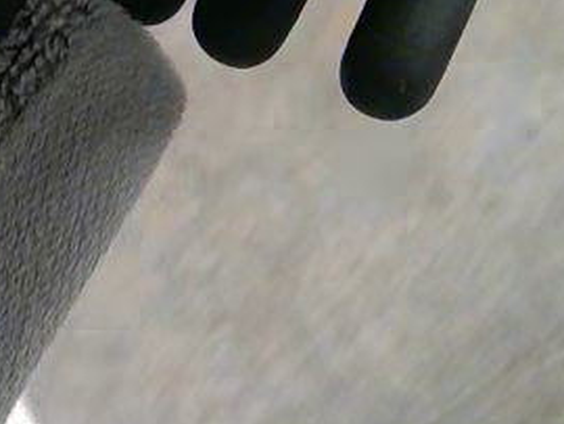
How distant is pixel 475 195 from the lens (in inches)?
26.79

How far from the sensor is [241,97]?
0.77 meters

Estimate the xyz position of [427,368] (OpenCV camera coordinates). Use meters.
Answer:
(0.104, 0.114, 0.664)

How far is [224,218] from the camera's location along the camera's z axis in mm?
746

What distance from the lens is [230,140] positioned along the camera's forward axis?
2.499 feet

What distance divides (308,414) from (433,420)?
3.70 inches

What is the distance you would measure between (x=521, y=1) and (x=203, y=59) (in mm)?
286

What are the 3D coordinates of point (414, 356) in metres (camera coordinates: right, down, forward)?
(0.096, 0.106, 0.668)

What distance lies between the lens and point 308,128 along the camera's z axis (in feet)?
2.43

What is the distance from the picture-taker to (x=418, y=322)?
0.67 meters

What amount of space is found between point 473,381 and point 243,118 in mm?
290

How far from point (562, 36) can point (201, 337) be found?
38.3 centimetres

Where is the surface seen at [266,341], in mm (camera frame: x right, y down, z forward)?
(-15, 105, 708)

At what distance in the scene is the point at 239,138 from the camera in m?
0.76

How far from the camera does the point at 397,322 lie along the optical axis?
67.8cm

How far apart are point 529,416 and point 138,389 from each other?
0.31 m

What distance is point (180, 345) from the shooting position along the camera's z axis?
0.73 metres

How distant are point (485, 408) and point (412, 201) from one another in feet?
0.52
